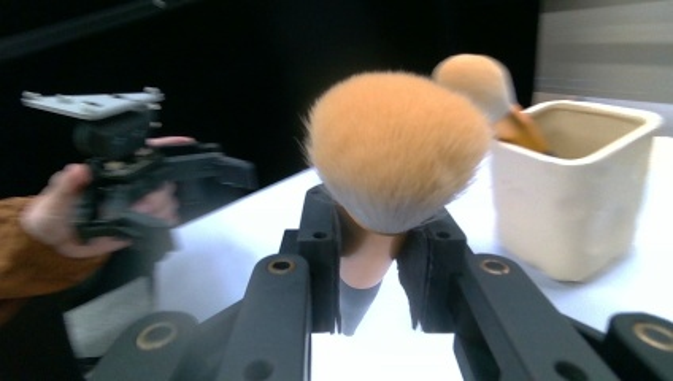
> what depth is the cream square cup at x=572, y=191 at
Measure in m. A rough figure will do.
0.21 m
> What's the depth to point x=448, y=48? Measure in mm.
1221 mm
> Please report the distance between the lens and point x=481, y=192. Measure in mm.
380 mm
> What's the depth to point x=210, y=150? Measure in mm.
337 mm
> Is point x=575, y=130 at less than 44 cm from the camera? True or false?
true
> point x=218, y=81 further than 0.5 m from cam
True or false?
true
